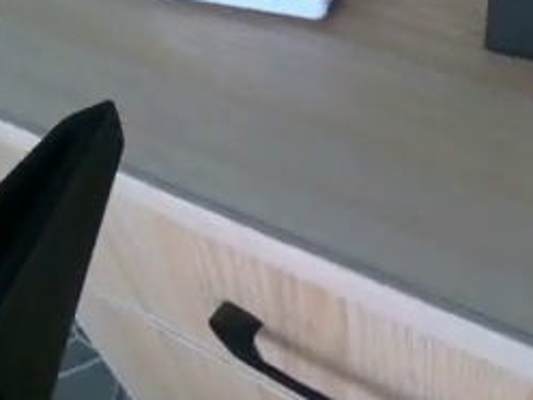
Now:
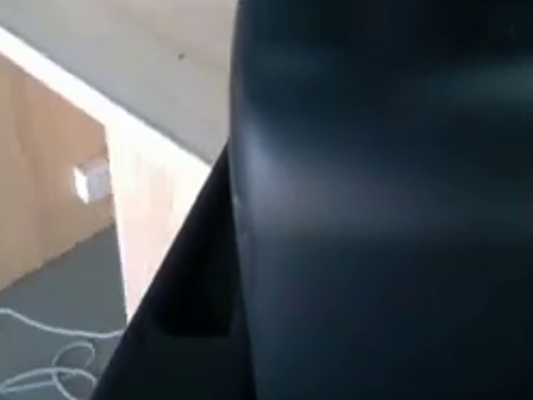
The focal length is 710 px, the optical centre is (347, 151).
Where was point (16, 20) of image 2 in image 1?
out of view
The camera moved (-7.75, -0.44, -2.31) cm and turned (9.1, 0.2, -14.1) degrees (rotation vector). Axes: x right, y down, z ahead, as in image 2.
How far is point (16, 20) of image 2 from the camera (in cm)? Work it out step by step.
Same point in image 1: out of view, so can't triangulate
Estimated depth ≈ 42.1 cm
